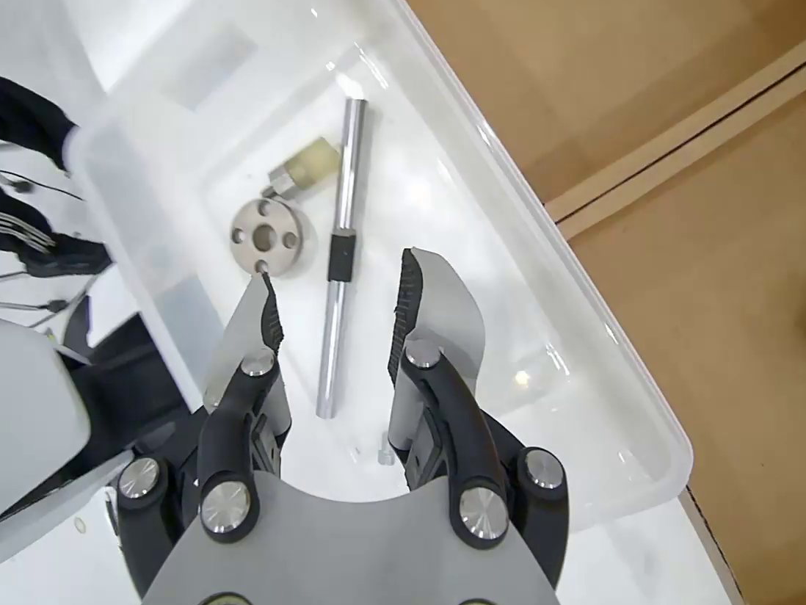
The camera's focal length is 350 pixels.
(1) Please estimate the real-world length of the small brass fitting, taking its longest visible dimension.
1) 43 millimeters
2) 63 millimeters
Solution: 2
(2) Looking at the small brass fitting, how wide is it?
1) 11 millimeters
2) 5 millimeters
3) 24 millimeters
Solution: 3
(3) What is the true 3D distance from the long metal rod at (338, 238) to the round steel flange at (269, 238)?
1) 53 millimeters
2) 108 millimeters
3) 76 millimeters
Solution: 1
